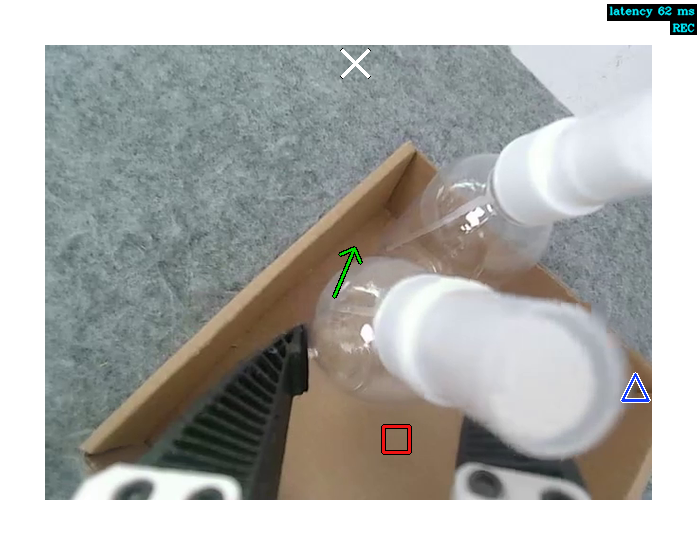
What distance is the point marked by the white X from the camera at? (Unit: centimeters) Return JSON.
{"result_cm": 27.3}
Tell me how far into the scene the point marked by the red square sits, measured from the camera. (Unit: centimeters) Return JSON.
{"result_cm": 21.5}
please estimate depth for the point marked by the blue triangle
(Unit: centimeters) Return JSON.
{"result_cm": 22.2}
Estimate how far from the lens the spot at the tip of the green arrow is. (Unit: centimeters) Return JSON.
{"result_cm": 24.2}
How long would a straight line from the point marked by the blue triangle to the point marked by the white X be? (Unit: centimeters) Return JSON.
{"result_cm": 24.6}
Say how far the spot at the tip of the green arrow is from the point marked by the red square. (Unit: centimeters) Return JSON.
{"result_cm": 10.4}
